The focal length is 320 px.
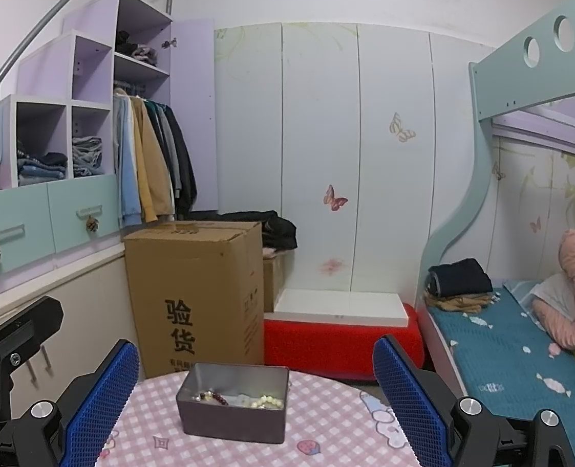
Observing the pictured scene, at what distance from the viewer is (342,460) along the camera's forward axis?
326 millimetres

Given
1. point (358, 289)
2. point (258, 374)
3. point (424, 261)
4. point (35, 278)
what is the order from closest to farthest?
point (258, 374) → point (35, 278) → point (424, 261) → point (358, 289)

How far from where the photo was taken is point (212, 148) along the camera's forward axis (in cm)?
160.9

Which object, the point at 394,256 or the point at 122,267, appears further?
the point at 394,256

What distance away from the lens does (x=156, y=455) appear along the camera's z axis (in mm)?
314

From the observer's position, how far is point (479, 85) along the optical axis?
1.289 metres

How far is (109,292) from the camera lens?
998mm

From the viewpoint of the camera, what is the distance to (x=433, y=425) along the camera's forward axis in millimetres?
67

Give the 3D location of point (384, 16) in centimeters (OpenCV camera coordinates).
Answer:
(56.4, -119.6, 138.1)

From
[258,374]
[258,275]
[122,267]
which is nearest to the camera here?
[258,374]

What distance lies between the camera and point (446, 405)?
71 millimetres

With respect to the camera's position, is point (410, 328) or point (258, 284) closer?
point (258, 284)

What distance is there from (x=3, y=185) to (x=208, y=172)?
1075 millimetres

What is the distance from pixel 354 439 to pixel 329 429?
4.1cm

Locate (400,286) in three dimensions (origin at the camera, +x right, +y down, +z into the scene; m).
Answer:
(0.634, 0.281, 1.669)

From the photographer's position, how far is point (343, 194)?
1.626m

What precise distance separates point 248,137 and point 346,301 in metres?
1.001

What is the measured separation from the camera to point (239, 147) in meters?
1.654

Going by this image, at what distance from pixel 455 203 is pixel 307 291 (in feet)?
3.126

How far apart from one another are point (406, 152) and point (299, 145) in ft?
1.842

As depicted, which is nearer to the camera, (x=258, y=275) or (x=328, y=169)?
(x=258, y=275)

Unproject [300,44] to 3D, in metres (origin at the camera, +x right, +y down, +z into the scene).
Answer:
(0.097, -1.020, 1.488)

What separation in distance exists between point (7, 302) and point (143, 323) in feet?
1.954
